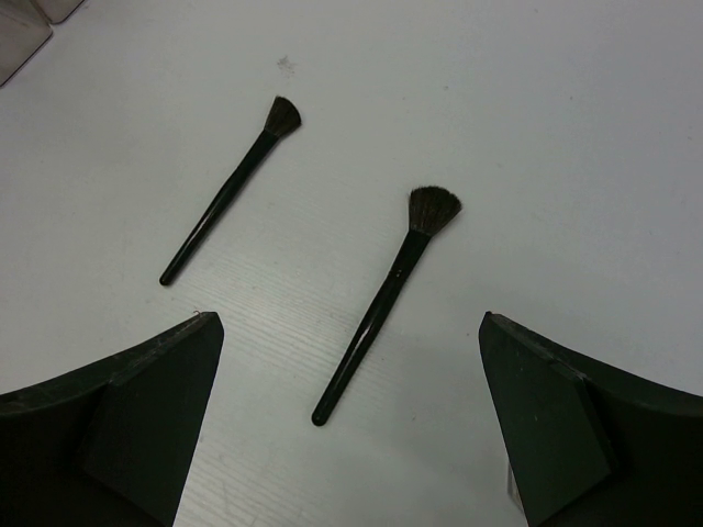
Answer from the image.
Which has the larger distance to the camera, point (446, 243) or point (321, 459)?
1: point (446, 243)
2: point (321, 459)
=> 1: point (446, 243)
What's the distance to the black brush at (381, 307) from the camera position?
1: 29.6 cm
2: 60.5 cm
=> 1: 29.6 cm
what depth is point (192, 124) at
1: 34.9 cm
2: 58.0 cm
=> 1: 34.9 cm
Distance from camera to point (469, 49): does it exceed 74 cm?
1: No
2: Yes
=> 1: No
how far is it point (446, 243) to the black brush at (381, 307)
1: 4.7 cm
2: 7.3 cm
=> 2: 7.3 cm
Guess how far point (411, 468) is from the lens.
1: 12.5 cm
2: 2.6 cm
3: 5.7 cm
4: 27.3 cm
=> 4: 27.3 cm
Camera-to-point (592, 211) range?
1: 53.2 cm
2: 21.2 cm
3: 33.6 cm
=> 3: 33.6 cm
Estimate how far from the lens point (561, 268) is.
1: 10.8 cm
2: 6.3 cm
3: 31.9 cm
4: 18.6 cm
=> 3: 31.9 cm
